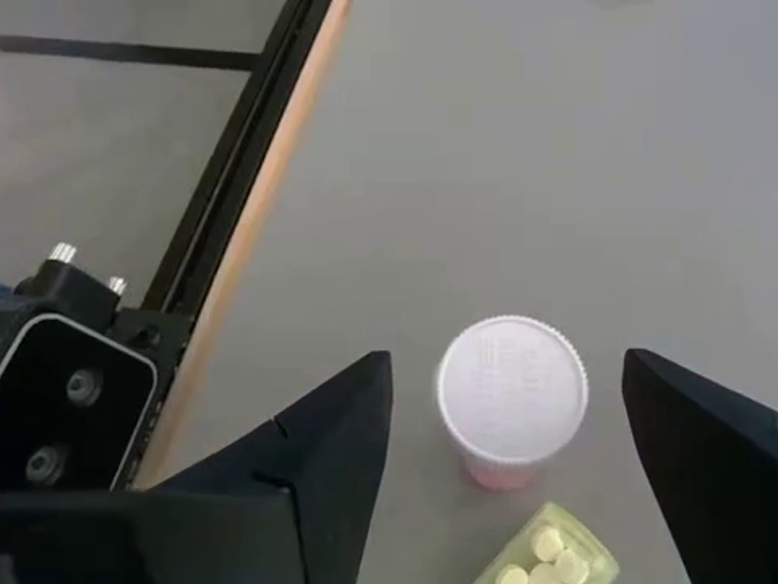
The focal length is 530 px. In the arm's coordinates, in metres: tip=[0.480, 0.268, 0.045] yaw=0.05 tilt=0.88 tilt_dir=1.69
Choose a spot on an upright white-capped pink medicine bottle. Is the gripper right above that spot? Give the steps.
Upright white-capped pink medicine bottle: pixel (511, 398)
Going straight down, the gripper lands at: (517, 382)
Offset right in the image ≈ -0.001 m
Offset up in the image ≈ -0.009 m
Image right, in the arm's axes = (cos(yaw), sin(yaw)) = (cos(0.05), sin(0.05)) = (0.999, 0.050)
Image up, in the arm's axes = (-sin(yaw), cos(yaw)) = (-0.050, 0.999)
Move = offset right × image right + offset up × image up = -0.001 × (0.999, 0.050) + (-0.009) × (-0.050, 0.999) = (-0.001, -0.009) m
Goal = tip + move = (0.480, 0.268) + (-0.001, -0.009) = (0.479, 0.259) m
Length of the move = √((-0.001)² + (-0.009)²) = 0.009 m
Lined up (within 0.02 m)? 0.009 < 0.02, so yes
